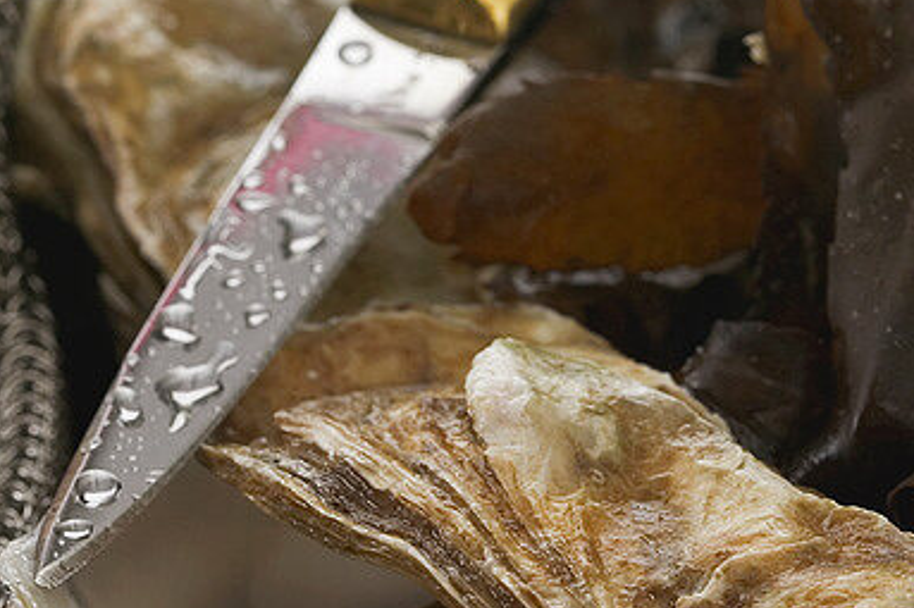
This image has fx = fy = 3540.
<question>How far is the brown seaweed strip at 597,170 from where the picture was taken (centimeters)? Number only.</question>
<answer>33.5</answer>
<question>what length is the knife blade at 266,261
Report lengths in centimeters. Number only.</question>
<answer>6.1</answer>
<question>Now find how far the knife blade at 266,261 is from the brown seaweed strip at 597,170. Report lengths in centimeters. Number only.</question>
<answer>3.6</answer>
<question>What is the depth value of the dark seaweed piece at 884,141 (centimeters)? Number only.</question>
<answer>32.1</answer>
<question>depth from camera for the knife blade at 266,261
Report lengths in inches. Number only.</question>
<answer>12.7</answer>
